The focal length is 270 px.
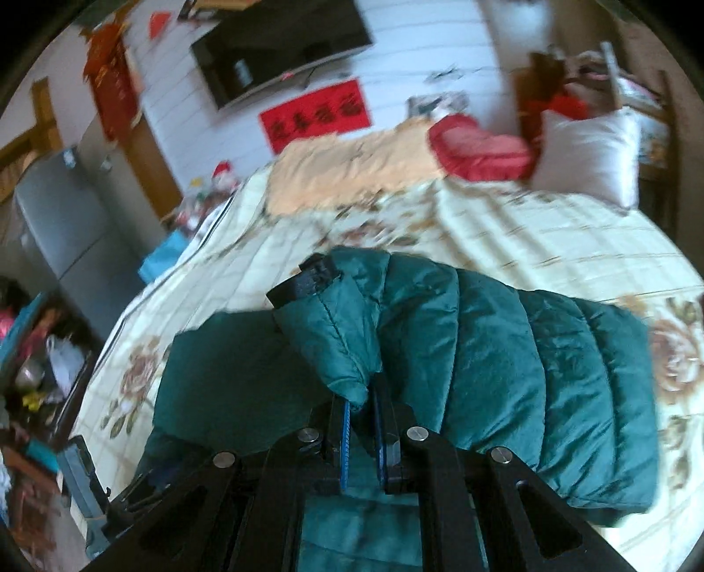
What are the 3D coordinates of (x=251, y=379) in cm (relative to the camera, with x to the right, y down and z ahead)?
(-11.3, 7.4, 27.6)

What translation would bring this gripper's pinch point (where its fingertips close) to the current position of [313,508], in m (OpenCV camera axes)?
(-0.035, 0.125, 0.051)

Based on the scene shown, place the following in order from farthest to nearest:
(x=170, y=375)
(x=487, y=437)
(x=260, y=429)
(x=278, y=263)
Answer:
(x=278, y=263) → (x=170, y=375) → (x=260, y=429) → (x=487, y=437)

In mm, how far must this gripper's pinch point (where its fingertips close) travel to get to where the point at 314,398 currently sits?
133

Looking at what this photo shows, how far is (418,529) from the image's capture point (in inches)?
5.85

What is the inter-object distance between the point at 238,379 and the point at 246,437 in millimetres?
74

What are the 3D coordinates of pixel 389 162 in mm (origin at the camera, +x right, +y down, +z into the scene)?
(118, -504, 808)

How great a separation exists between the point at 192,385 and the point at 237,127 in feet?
4.21

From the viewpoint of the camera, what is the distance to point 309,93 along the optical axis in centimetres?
88.8

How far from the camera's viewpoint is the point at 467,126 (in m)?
0.82

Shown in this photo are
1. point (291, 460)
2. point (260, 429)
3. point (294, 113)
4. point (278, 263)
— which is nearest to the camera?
point (291, 460)

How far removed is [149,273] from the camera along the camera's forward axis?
0.96m

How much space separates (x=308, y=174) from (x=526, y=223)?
2.535ft

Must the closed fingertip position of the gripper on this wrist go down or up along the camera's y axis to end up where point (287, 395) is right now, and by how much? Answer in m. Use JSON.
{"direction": "down", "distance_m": 0.045}

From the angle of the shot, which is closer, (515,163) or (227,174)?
(515,163)

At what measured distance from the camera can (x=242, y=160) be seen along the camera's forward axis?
1132 millimetres

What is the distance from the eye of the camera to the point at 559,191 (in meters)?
0.53

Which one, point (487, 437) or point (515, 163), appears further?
point (515, 163)

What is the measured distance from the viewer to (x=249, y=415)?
0.24 m

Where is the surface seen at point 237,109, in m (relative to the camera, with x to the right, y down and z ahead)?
(-0.561, -0.971, 0.940)

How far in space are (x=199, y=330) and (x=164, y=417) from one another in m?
0.15

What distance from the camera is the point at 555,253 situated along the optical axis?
33.7cm

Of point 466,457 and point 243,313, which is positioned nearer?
point 466,457

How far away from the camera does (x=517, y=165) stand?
0.65 metres

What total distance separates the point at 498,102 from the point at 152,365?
146.4 cm

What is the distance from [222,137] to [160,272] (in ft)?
2.41

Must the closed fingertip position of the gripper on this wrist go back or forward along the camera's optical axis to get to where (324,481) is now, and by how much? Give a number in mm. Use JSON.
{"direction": "back", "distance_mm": 68}
